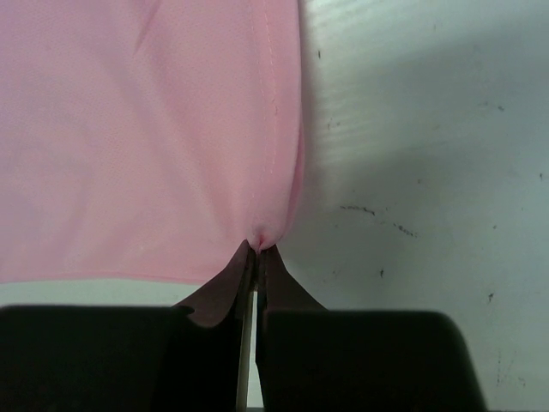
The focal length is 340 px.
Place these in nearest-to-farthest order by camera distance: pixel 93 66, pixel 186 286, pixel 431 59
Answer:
pixel 431 59
pixel 93 66
pixel 186 286

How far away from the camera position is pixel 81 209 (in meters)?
0.179

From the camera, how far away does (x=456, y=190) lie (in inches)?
5.40

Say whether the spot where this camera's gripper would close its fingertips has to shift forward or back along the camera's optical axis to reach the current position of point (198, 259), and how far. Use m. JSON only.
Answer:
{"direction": "forward", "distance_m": 0.029}

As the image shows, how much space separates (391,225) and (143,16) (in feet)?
0.436

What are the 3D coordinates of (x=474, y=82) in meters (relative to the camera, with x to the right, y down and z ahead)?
(0.071, -0.046, 0.118)

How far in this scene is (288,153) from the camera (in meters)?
0.141

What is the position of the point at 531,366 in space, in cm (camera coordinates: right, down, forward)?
(13.1, 8.0, 17.0)

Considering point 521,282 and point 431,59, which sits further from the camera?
point 521,282

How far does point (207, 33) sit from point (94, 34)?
4.8 cm

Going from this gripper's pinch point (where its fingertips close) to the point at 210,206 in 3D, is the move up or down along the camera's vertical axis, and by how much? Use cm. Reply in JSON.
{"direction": "up", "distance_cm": 1.9}

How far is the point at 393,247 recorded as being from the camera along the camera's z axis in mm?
155

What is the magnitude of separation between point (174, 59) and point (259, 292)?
101mm

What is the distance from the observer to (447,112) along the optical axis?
0.124m

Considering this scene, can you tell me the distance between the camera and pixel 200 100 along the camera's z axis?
0.459 feet

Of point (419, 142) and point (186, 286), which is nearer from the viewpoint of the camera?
point (419, 142)

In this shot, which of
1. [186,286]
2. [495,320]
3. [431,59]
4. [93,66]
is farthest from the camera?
[186,286]

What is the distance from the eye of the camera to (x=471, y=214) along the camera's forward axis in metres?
0.140

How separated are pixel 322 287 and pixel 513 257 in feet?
0.284

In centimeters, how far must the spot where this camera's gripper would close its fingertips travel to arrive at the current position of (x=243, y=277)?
5.1

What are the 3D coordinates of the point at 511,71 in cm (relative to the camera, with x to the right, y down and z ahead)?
(8.2, -4.8, 11.4)

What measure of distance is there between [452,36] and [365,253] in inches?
3.70

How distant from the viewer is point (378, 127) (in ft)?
0.433

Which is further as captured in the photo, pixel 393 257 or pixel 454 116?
pixel 393 257

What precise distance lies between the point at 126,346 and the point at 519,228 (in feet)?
0.519

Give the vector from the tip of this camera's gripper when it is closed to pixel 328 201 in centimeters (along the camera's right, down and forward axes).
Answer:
(3.0, -2.1, 0.2)

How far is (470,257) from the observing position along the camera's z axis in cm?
14.9
